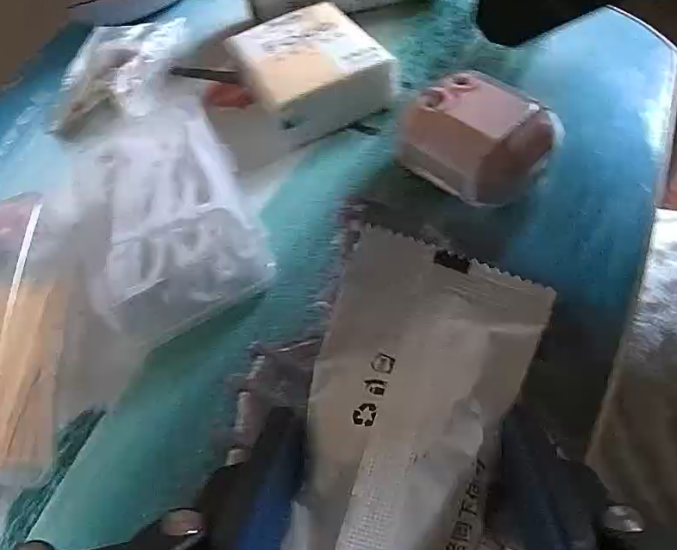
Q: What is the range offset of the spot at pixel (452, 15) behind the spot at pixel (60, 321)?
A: approx. 5.5 cm
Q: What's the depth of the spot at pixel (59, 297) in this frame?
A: approx. 17.1 cm
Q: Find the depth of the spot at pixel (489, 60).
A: approx. 19.8 cm
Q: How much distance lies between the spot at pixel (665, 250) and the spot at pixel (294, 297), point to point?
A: approx. 14.9 cm
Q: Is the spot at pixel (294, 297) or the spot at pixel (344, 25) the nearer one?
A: the spot at pixel (294, 297)
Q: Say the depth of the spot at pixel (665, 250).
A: approx. 18.5 cm
